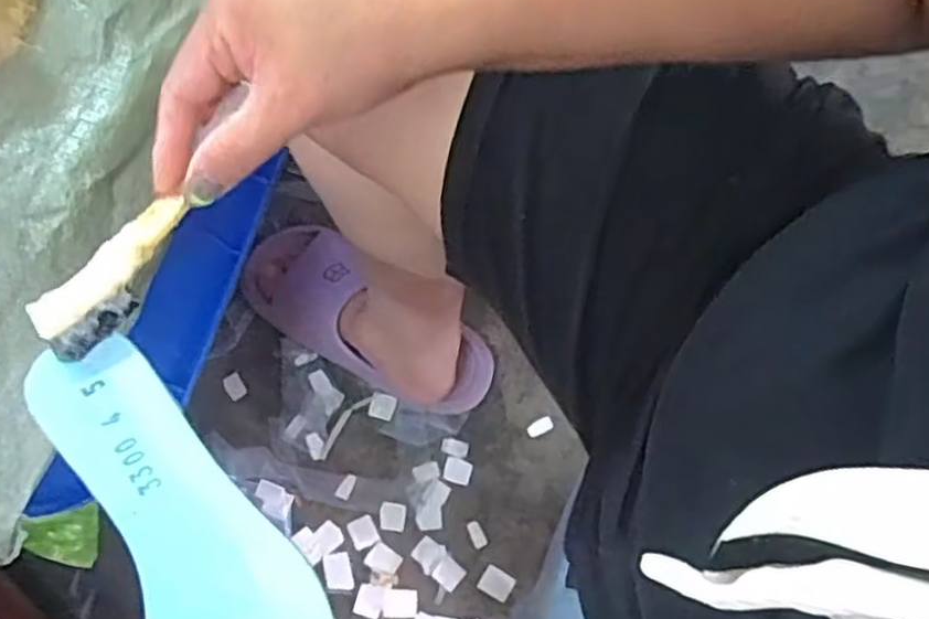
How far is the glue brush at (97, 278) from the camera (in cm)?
35.8
